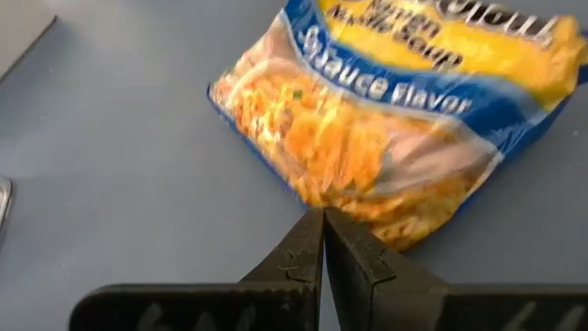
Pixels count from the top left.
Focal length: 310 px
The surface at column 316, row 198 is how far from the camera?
11.4 cm
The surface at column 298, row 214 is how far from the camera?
13.1 cm
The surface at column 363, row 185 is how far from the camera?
10.6 cm
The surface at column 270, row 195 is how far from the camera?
14.1 cm
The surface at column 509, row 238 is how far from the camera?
10.2 cm
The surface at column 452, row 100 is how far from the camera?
10.5 cm
